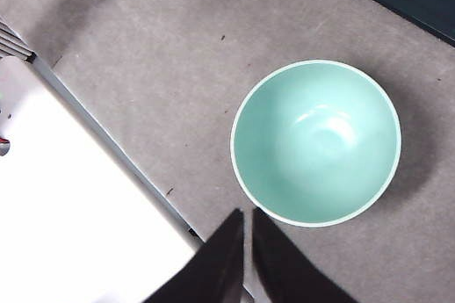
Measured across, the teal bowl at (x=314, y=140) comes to 4.7 inches.
